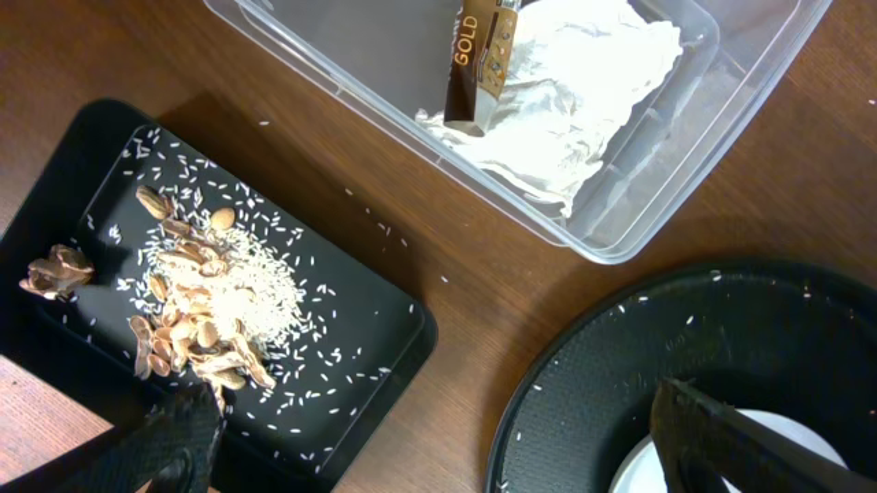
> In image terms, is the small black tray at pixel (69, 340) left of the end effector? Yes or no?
Yes
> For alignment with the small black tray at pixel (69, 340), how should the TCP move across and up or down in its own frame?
Left 10.9 inches / down 5.3 inches
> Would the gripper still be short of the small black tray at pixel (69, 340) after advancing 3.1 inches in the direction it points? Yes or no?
Yes
